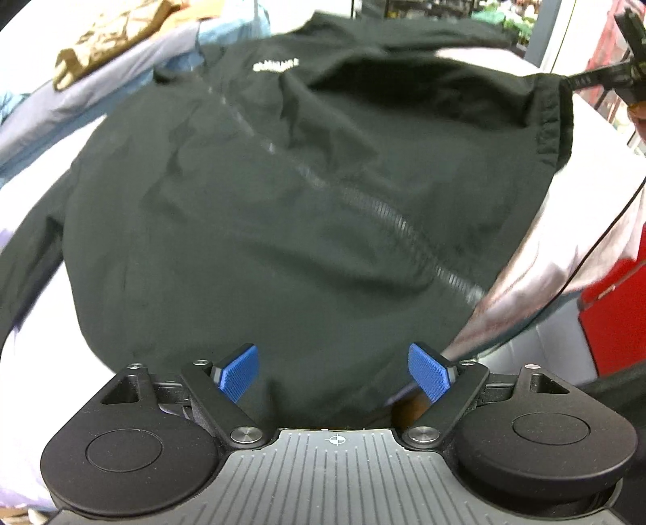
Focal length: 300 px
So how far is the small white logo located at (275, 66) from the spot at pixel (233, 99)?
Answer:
12.6 centimetres
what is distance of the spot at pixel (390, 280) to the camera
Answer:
20.5 centimetres
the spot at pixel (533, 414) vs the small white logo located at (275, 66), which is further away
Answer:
the small white logo located at (275, 66)
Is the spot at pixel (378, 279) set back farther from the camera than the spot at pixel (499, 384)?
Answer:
yes
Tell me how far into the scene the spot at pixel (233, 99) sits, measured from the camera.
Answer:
36.4 centimetres
